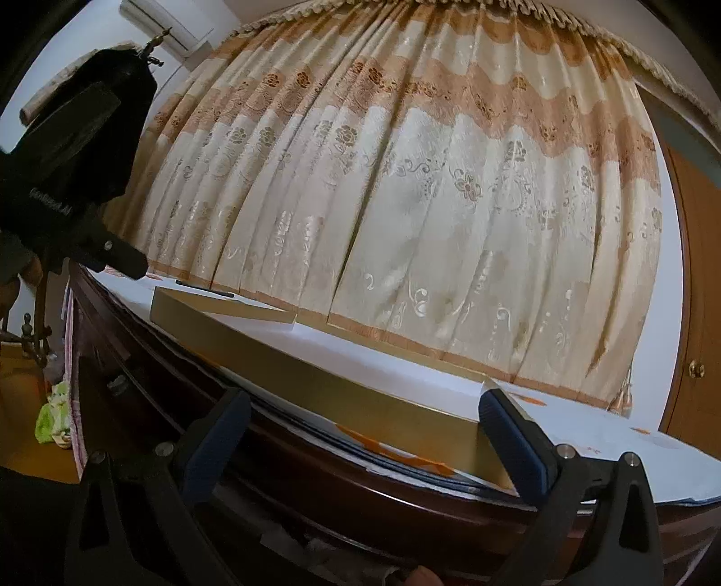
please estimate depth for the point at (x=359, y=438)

4.9 inches

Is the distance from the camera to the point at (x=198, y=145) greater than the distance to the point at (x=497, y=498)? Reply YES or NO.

YES

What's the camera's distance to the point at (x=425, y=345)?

26.8 inches

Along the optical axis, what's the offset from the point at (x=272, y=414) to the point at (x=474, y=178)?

20.8 inches

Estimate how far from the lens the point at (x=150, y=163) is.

40.8 inches

